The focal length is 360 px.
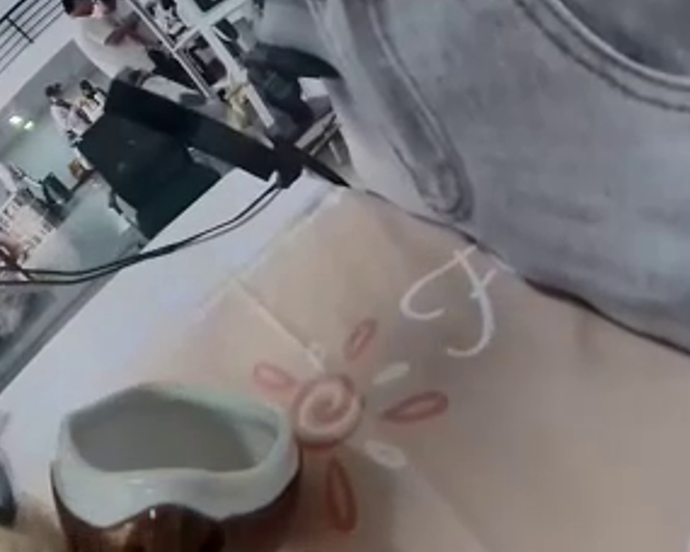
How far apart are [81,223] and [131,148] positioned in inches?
86.48

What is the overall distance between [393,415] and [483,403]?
4.0cm

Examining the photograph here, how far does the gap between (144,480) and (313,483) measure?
0.307 ft

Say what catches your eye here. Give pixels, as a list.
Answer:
- cup (177, 461)

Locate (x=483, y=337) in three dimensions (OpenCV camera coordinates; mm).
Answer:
(68, 27, 190)

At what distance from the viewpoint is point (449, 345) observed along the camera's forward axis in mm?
193

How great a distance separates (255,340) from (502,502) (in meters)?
0.171

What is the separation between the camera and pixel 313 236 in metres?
0.307

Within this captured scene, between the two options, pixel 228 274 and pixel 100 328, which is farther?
pixel 100 328

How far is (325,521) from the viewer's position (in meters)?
0.141

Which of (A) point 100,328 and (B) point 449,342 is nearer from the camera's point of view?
(B) point 449,342

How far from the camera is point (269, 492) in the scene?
10.3 centimetres

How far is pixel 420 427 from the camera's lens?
0.540 ft

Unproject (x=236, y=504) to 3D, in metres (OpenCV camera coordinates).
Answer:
(-0.028, 0.068, 0.094)

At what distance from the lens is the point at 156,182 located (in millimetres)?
1701

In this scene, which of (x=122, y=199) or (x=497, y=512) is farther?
(x=122, y=199)

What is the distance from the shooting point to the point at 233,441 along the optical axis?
0.125 metres

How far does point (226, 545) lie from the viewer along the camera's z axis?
8.7 centimetres
